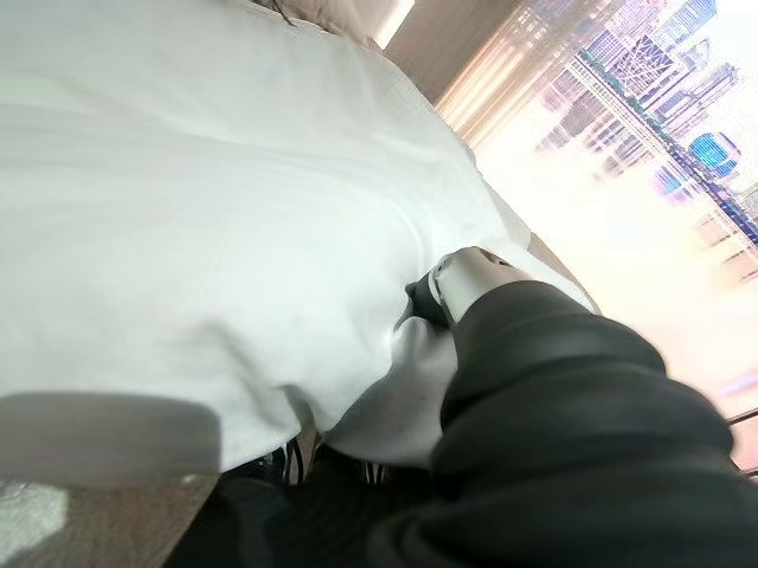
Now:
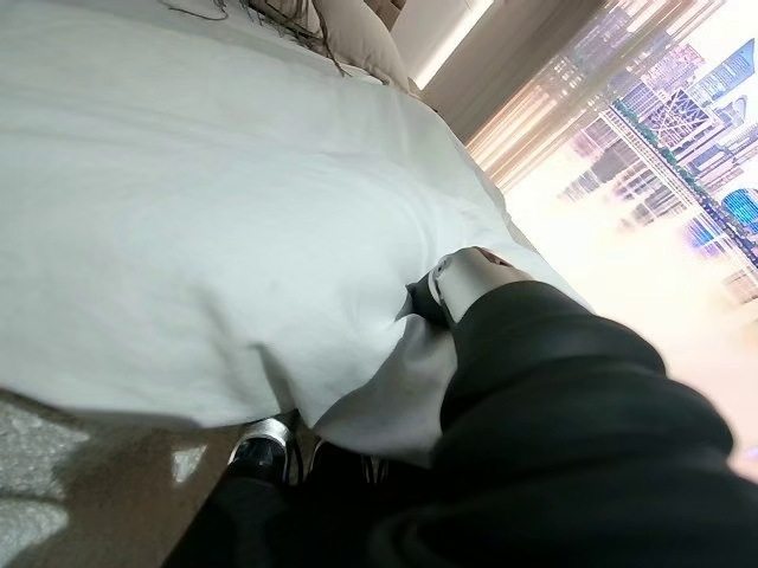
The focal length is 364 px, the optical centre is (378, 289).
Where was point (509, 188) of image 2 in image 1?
[482, 148]
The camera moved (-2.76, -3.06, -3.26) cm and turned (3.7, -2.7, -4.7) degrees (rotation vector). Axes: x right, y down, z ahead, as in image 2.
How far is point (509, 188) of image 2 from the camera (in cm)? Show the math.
Match in image 1: (482, 148)
Lens distortion: small
With the camera's turn undone = (482, 148) rotated by (-3.7, 2.7, 4.7) degrees = (509, 182)
Shift in y = 182 - 188 = -6 px, too small to triangulate
Depth by eye ~ 322.2 cm
